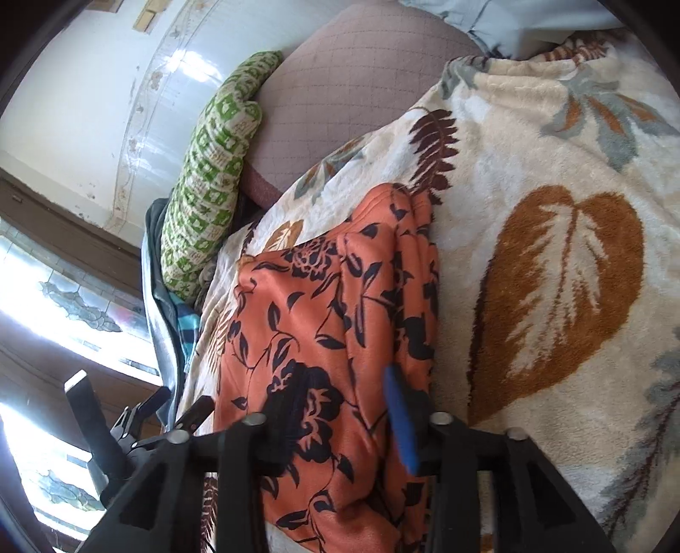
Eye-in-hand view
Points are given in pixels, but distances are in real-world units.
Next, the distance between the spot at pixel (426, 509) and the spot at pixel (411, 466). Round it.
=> 7 centimeters
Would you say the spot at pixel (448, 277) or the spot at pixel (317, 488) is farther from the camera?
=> the spot at pixel (448, 277)
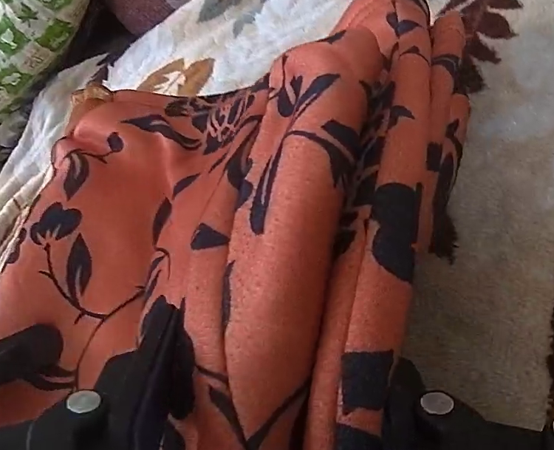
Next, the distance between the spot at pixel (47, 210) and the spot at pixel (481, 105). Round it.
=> 21 centimeters
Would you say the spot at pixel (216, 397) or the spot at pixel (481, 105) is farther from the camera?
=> the spot at pixel (481, 105)
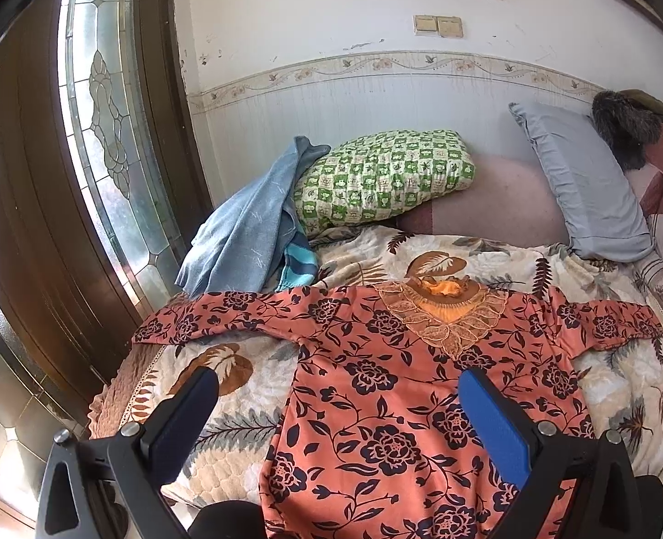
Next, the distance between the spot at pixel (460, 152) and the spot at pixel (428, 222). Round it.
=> 22 centimeters
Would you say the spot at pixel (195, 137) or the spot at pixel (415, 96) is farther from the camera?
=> the spot at pixel (195, 137)
